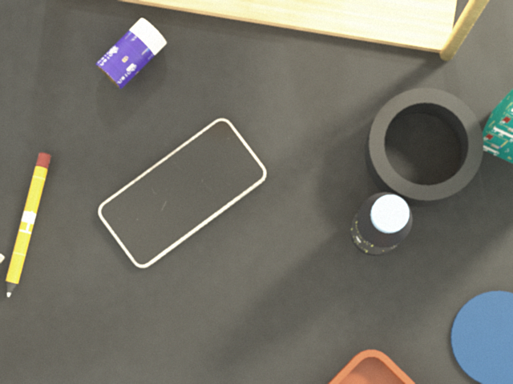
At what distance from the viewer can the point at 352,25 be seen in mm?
1151

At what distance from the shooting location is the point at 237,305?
112.6 centimetres

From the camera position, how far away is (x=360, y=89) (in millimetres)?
1155

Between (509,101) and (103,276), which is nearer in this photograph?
(509,101)

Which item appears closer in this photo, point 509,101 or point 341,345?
point 509,101

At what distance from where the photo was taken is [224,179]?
1.135 m

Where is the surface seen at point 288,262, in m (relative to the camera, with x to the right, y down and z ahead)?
(0.030, 0.065, 1.132)

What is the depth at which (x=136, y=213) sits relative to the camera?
113.0cm

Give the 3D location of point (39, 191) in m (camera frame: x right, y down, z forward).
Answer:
(-0.201, 0.000, 1.133)

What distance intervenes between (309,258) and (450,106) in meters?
0.190

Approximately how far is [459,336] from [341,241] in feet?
0.456

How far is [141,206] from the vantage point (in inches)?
44.53

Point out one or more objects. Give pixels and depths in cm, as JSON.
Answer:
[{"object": "phone", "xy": [182, 193], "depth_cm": 113.3}, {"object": "marker", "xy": [27, 222], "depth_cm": 112.7}]

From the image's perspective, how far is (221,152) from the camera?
1.138 metres

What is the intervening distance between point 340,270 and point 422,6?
0.858ft

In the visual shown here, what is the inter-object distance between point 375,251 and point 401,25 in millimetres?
221

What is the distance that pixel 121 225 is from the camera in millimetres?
1129

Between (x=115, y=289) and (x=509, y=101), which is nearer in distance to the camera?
(x=509, y=101)
